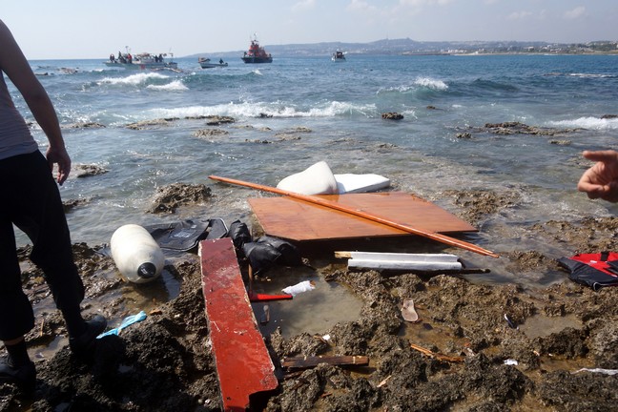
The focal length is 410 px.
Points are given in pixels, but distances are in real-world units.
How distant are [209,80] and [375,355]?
3461cm

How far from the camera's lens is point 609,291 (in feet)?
12.9

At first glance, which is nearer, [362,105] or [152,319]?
[152,319]

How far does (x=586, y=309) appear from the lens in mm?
3709

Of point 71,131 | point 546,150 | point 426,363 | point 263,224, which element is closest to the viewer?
point 426,363

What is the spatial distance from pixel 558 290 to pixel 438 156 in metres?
6.63

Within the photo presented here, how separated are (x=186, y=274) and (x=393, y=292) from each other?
2.31 meters

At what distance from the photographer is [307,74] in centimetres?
4556

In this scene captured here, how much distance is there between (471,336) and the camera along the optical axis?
11.1 feet

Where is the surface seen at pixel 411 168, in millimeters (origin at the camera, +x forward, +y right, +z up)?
(9273, 2345, 862)

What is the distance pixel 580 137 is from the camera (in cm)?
1270

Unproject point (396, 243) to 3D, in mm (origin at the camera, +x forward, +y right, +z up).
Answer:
(5363, 1154, -498)

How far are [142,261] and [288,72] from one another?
50.4 metres

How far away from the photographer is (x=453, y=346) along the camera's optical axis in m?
3.24

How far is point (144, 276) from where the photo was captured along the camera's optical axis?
14.0 feet

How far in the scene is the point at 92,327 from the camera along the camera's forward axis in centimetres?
304

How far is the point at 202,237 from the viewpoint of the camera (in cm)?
543

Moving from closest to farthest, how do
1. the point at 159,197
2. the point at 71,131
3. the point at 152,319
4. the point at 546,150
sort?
the point at 152,319, the point at 159,197, the point at 546,150, the point at 71,131

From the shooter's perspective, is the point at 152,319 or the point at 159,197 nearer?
the point at 152,319

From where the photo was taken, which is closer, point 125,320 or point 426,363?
point 426,363

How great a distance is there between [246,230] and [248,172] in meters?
4.12

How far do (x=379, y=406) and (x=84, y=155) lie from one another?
10626 mm

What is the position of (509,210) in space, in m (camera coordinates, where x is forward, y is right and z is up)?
(6.49, 3.21, -0.07)
